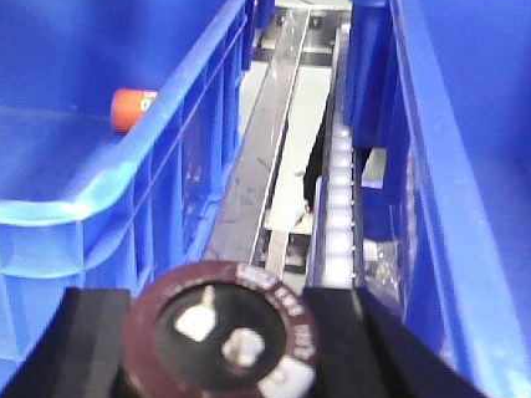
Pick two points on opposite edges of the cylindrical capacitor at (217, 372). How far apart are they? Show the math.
Actual span ≈ 2.5 cm
Endpoints: (124, 372), (313, 372)
Apparent span = 313 - 124 = 189 px
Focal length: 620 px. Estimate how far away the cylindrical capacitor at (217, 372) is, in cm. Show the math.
Depth = focal length * actual span / apparent span = 620 * 2.5 / 189 = 8.2 cm
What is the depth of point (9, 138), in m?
0.619
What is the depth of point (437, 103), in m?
0.298
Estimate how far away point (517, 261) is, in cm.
48.1
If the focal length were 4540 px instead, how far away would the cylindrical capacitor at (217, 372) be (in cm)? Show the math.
Depth = focal length * actual span / apparent span = 4540 * 2.5 / 189 = 60.1 cm
